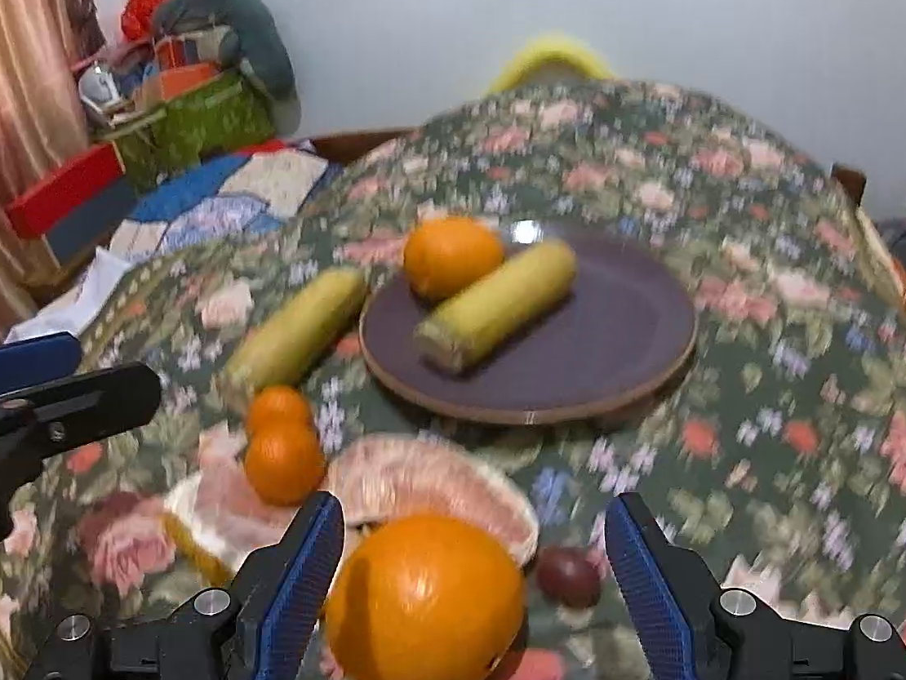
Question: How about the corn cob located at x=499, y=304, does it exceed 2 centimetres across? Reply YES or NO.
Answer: YES

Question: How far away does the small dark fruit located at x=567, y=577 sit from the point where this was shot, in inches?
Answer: 6.7 inches

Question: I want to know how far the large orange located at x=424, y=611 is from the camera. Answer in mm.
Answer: 125 millimetres

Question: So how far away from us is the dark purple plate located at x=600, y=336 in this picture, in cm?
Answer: 27.8 centimetres

